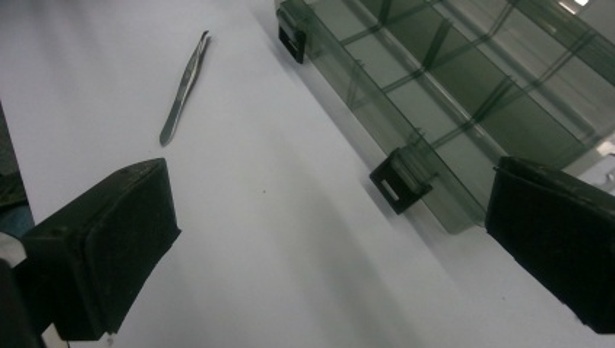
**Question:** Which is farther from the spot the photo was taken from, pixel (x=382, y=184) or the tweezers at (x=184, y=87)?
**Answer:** the tweezers at (x=184, y=87)

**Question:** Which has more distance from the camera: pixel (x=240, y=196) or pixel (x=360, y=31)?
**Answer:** pixel (x=360, y=31)

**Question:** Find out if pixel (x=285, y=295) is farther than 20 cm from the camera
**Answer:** nope

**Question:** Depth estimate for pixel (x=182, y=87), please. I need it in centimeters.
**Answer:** 20.5 cm

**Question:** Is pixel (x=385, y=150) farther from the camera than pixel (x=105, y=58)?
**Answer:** nope

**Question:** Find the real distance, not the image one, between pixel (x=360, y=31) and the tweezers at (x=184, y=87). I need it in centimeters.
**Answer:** 12.9 cm

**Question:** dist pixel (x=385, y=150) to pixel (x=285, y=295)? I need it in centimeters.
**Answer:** 9.7 cm

